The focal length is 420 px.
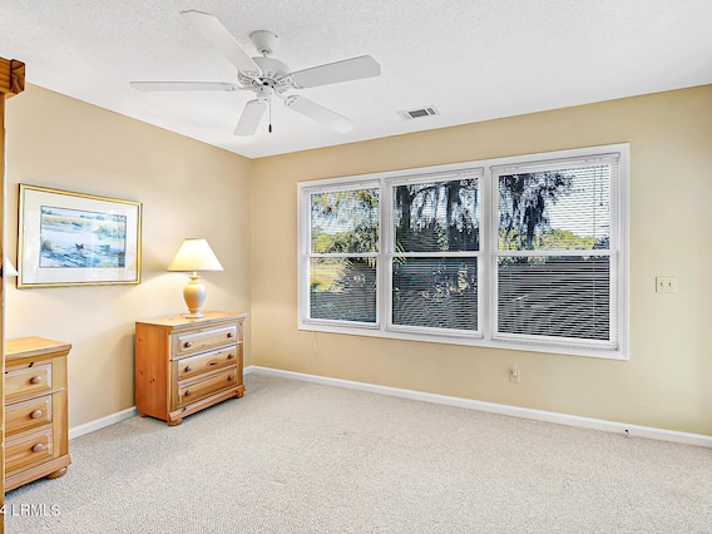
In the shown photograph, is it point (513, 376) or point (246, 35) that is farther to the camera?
point (513, 376)

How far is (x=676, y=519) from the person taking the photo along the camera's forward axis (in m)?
2.05

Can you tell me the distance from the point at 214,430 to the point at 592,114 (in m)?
3.74

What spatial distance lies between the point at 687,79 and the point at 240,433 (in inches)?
156

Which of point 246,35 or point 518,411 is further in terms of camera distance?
point 518,411

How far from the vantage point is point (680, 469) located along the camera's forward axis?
8.32ft

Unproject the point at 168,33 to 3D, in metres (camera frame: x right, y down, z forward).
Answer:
(-1.00, -1.25, 2.26)

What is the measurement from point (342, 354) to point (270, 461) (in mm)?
1675

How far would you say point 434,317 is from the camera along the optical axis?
12.6 ft

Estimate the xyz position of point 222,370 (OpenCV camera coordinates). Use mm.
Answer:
(-1193, 926, 3774)

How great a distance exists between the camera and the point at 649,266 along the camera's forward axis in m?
2.99

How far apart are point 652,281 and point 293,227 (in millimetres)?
3269

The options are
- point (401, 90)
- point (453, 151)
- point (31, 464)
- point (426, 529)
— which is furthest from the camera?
point (453, 151)

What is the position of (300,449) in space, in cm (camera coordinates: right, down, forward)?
(-38, 124, 287)

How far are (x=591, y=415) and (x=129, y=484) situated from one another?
10.5ft

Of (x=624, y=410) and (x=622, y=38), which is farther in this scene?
(x=624, y=410)

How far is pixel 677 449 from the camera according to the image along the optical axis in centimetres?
280

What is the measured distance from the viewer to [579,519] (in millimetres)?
2067

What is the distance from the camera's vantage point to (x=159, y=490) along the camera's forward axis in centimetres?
235

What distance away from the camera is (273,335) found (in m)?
4.71

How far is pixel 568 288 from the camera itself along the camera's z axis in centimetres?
327

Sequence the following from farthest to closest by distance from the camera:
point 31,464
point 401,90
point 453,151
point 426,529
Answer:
point 453,151 > point 401,90 > point 31,464 > point 426,529

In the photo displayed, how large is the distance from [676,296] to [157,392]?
3.93m
